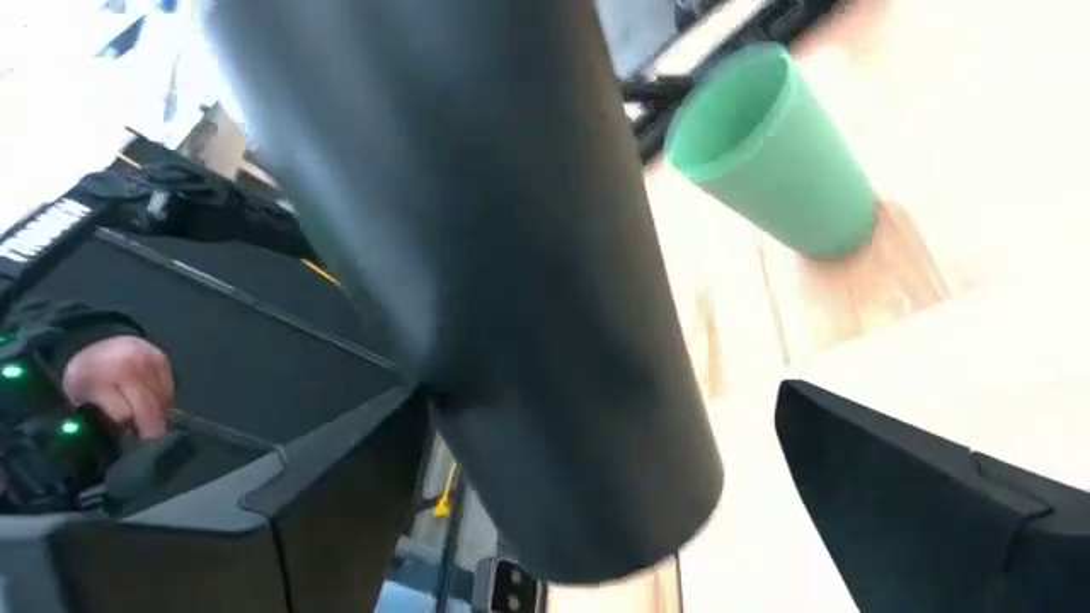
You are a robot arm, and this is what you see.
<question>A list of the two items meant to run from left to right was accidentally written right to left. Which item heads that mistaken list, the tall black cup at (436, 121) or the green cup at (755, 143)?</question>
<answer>the green cup</answer>
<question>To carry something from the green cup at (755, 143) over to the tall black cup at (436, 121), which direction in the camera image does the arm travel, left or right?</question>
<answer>left</answer>
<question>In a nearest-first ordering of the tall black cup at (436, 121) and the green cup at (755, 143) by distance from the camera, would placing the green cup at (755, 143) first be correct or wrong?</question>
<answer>wrong</answer>
